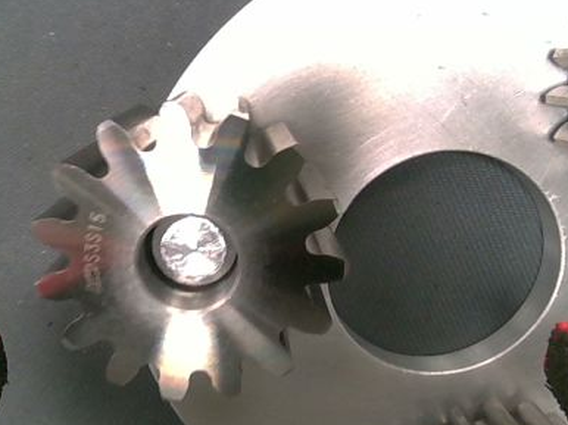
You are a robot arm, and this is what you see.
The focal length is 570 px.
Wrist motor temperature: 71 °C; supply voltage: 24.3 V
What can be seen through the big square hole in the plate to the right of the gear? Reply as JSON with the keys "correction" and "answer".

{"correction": "The hole is round, not square.", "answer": "a dark, finely textured surface"}

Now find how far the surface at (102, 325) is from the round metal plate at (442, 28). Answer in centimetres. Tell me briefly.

Roughly 8.6 centimeters.

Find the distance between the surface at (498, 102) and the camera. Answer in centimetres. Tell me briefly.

I'd say 11.9 centimeters.

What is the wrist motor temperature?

The wrist motor temperature is 71 °C.

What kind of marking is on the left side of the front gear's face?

It has a line of small engraved characters.

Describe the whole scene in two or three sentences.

A shiny metal gear with a rod end showing in its center sits at the left, in front of a silvery plate with a large opening. The plate rests on a dark grey surface. Parts of other toothed pieces show at the right and bottom edges, along with dark shapes at the lower left and right edges.

